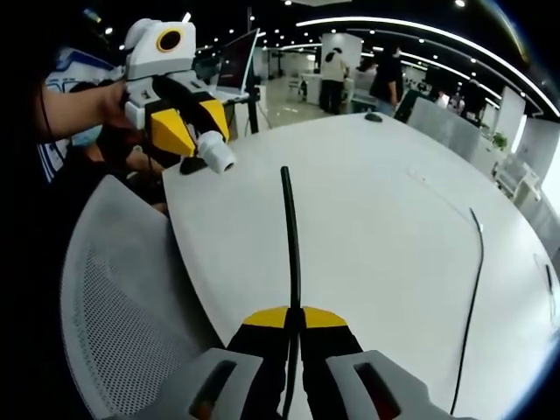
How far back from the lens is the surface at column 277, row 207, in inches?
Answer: 13.7in
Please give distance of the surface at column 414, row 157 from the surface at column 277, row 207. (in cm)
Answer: 54.1cm
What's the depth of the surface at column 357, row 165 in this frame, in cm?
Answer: 46.0cm
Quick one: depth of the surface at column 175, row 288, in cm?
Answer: 23.7cm
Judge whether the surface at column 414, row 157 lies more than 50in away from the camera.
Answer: No
